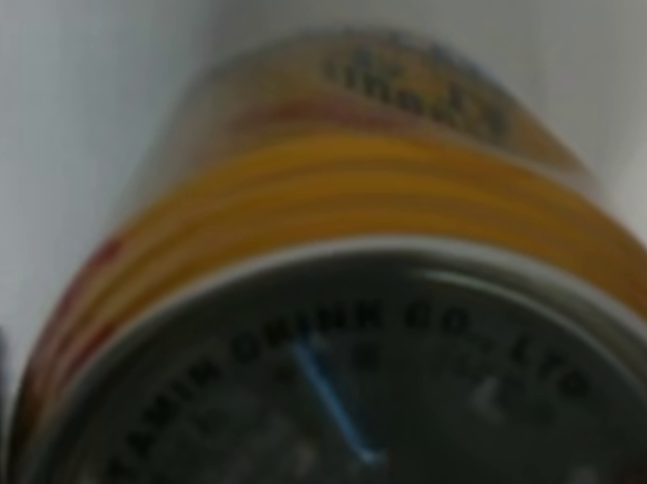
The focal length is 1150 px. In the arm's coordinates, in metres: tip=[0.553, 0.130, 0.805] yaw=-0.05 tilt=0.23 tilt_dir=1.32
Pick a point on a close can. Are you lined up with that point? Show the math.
Close can: at (381, 227)
Going straight down, the gripper lands at: (361, 403)
Offset right in the picture ~ -0.002 m
Offset up in the picture ~ 0.027 m
Picture right, in the arm's axes = (cos(yaw), sin(yaw)) = (cos(-0.05), sin(-0.05)) = (0.999, -0.050)
Picture up, in the arm's axes = (-sin(yaw), cos(yaw)) = (0.050, 0.999)
Move = offset right * picture right + offset up * picture up = -0.002 * (0.999, -0.050) + 0.027 * (0.050, 0.999) = (-0.001, 0.027) m
New position = tip + move = (0.553, 0.130) + (-0.001, 0.027) = (0.552, 0.157) m
Distance to move = sqrt((-0.001)**2 + 0.027**2) = 0.027 m
Lined up (within 0.02 m)? 0.027 >= 0.02, so no
